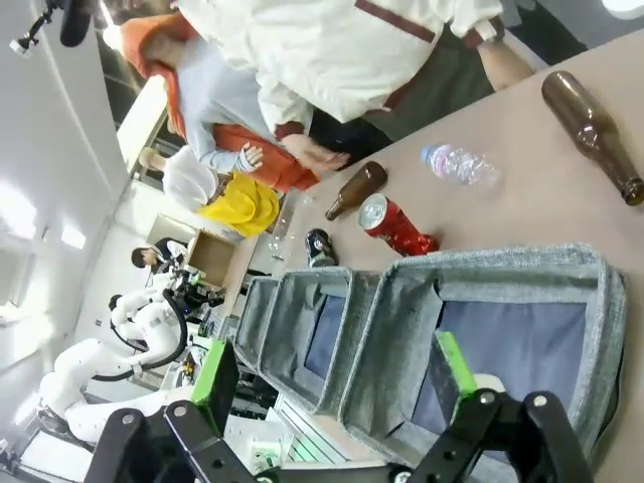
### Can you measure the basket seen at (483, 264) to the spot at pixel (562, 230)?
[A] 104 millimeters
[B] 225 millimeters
A

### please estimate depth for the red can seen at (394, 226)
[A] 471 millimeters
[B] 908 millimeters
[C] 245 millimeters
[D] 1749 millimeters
A

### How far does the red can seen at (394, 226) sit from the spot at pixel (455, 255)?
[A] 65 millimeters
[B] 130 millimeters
B

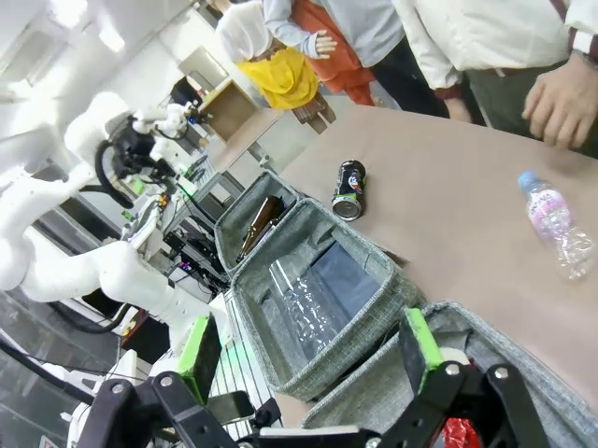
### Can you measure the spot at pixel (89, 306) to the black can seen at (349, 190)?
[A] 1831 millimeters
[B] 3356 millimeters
B

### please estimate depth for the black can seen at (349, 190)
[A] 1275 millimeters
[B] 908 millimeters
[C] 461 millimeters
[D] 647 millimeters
D

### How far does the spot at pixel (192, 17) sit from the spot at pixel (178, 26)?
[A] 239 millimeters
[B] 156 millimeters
A

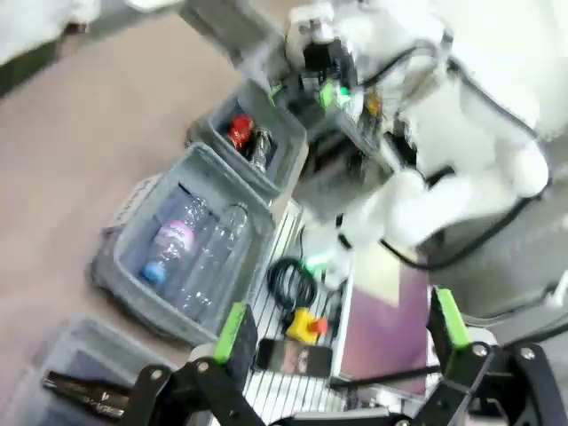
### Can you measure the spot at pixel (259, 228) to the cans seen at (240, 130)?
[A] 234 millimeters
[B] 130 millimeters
A

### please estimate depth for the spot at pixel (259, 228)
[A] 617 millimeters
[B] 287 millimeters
A

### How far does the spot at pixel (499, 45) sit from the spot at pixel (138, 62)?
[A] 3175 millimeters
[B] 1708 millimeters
A

